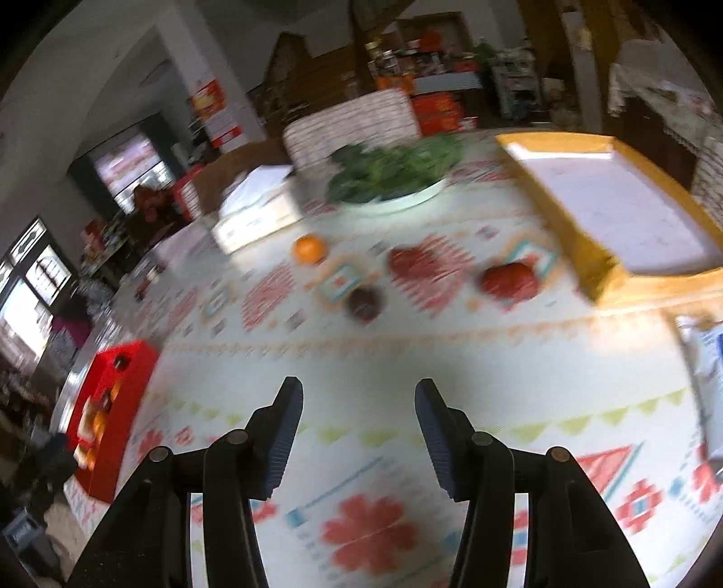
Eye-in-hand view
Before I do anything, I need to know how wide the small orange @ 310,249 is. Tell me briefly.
The span of the small orange @ 310,249 from edge to edge is 36 mm.
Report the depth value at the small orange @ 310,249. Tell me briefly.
The distance from the camera to the small orange @ 310,249 is 285 mm.
